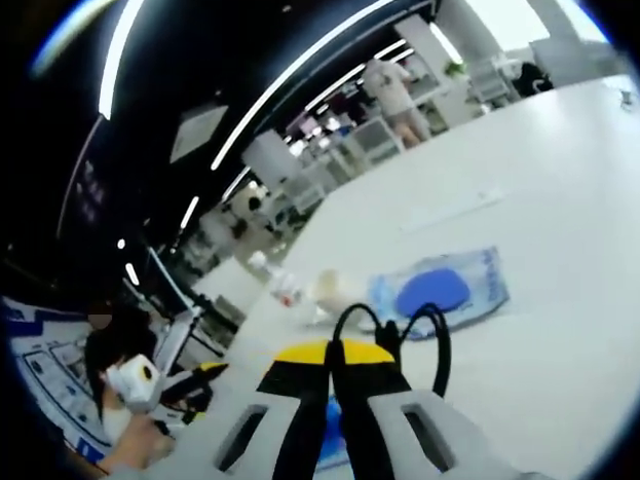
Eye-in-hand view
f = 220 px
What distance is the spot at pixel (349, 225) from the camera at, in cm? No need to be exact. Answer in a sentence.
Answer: The spot at pixel (349, 225) sits 67 cm from the camera.
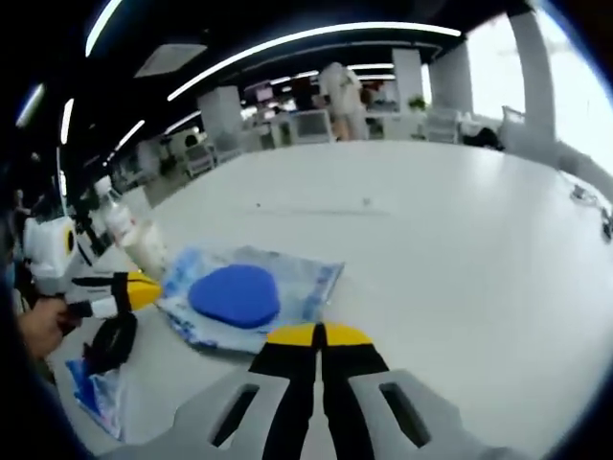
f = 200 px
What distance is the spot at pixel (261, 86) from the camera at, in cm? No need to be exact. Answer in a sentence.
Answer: The spot at pixel (261, 86) sits 259 cm from the camera.
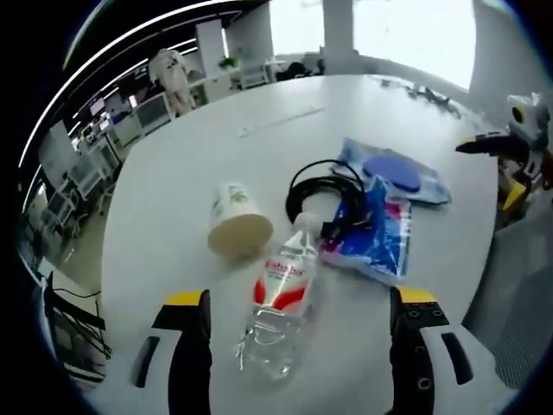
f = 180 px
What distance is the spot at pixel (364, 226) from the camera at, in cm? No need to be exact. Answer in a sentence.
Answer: The spot at pixel (364, 226) sits 21 cm from the camera.
